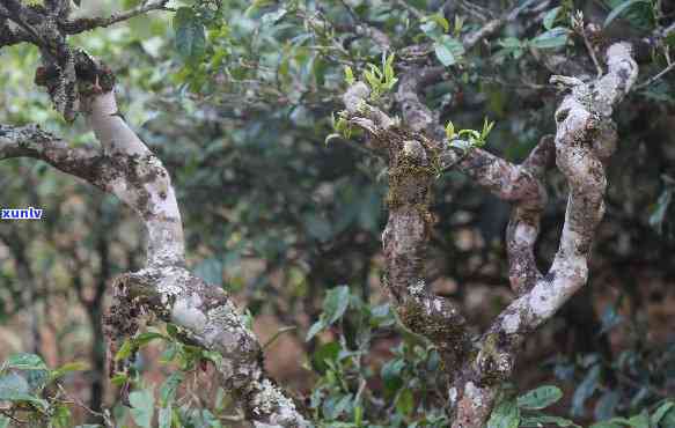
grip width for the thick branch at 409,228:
0.2 feet.
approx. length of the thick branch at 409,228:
1.2 feet.
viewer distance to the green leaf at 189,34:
5.9 feet.
